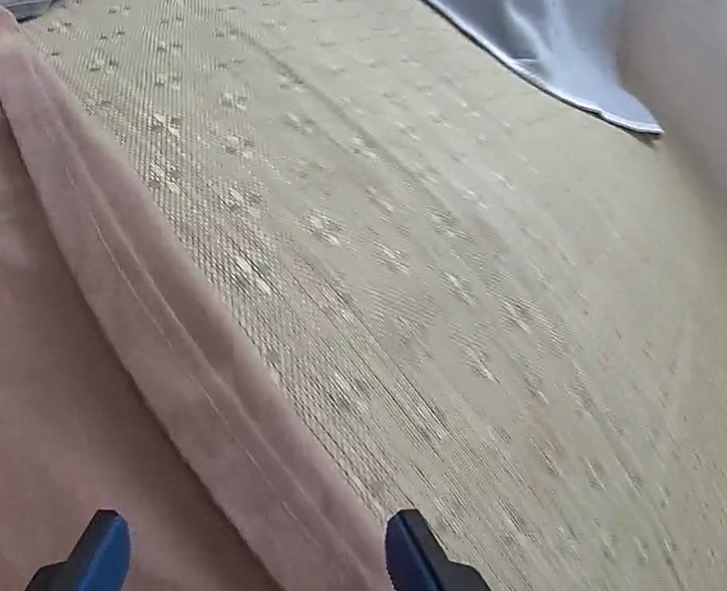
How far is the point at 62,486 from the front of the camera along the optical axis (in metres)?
0.125

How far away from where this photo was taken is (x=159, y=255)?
0.607 feet

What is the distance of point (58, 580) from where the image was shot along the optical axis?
6.9cm

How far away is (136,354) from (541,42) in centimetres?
57.5

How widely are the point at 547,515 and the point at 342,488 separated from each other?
4.52 inches

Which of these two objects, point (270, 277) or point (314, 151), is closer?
point (270, 277)

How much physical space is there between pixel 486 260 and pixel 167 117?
18.6cm

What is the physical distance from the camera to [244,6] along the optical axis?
328 mm

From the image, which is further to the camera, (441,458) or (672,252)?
(672,252)

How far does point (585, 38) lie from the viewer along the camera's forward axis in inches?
24.86

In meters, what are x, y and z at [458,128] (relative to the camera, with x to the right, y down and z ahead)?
(0.074, -0.125, 0.351)

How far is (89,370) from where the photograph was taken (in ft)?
0.481

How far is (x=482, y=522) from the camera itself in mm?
194

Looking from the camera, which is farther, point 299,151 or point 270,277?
point 299,151

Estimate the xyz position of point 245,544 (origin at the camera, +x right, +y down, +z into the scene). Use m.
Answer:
(-0.036, 0.080, 0.140)

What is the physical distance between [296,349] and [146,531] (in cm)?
9.1

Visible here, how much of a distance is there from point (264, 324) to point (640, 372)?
0.897 ft

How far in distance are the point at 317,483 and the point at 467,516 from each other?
7.4cm

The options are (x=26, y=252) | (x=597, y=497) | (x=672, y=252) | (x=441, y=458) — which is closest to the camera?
(x=26, y=252)

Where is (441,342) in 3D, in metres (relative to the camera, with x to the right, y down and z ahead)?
(0.037, 0.021, 0.231)

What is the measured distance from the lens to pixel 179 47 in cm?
26.3

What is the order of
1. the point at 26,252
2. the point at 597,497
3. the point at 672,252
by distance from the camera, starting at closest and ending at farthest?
the point at 26,252 → the point at 597,497 → the point at 672,252

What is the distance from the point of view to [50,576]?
2.74 inches
